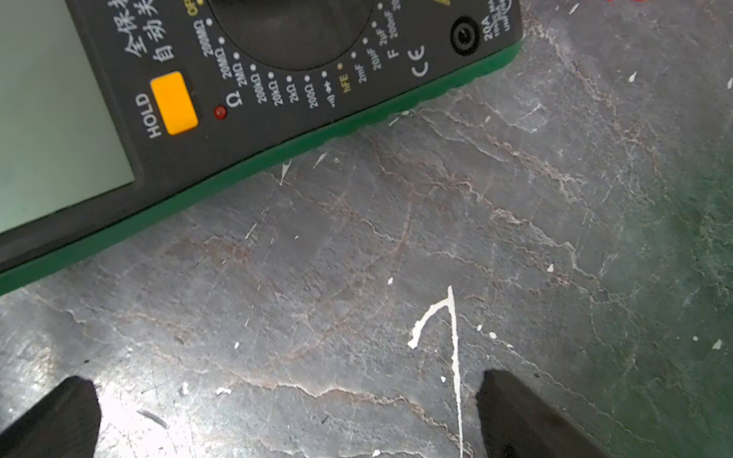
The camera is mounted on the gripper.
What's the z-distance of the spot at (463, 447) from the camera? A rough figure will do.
7 inches

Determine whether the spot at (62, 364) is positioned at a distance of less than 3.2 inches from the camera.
No

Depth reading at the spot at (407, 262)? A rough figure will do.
6 inches

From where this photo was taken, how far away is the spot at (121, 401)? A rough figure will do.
5 inches

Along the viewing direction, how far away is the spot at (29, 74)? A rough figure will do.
3 inches

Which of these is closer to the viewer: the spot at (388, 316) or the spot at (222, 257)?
The spot at (222, 257)

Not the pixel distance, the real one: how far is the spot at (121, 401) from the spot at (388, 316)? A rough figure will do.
4 inches

